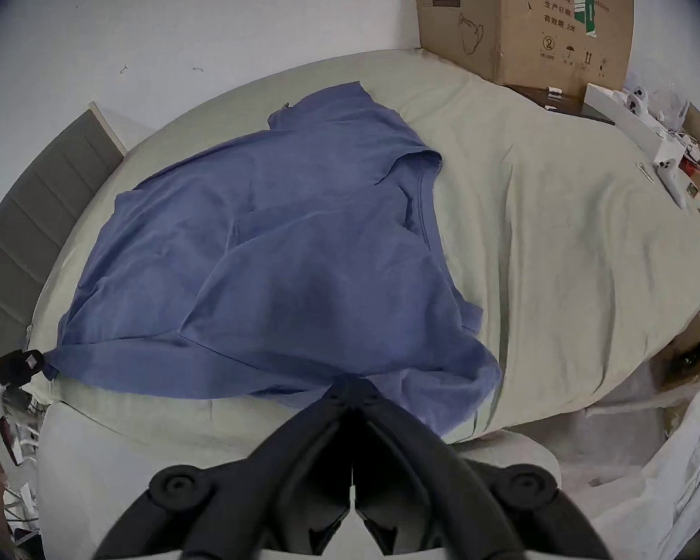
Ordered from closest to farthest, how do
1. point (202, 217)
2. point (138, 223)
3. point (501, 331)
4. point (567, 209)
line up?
point (501, 331) → point (567, 209) → point (202, 217) → point (138, 223)

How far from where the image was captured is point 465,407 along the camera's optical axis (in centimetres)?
13.2

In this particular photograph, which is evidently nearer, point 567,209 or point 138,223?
point 567,209

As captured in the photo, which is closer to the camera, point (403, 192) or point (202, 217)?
point (403, 192)

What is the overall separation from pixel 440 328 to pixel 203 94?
1268mm

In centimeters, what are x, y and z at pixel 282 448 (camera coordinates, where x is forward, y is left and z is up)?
(6.1, 2.0, -4.9)

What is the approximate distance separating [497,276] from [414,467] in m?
0.166

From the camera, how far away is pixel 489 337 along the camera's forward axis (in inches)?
6.08

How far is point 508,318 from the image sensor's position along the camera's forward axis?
0.158 meters

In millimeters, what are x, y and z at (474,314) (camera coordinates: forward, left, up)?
(162, -87, -24)

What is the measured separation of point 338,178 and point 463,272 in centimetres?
16.6

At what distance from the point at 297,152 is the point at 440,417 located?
33.4cm

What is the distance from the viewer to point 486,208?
8.37 inches

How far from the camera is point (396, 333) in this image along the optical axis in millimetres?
162

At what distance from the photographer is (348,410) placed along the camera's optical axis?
3.29 inches

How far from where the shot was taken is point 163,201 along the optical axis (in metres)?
0.329

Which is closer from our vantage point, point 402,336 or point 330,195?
point 402,336

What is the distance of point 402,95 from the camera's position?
387 millimetres

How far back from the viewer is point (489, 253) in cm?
18.8

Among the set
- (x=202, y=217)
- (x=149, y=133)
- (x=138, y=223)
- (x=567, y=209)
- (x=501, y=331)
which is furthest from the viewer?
(x=149, y=133)

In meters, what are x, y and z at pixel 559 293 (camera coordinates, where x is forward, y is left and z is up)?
(0.158, -0.171, -0.011)

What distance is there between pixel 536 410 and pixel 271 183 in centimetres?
34.3

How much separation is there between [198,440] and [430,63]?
3.045ft
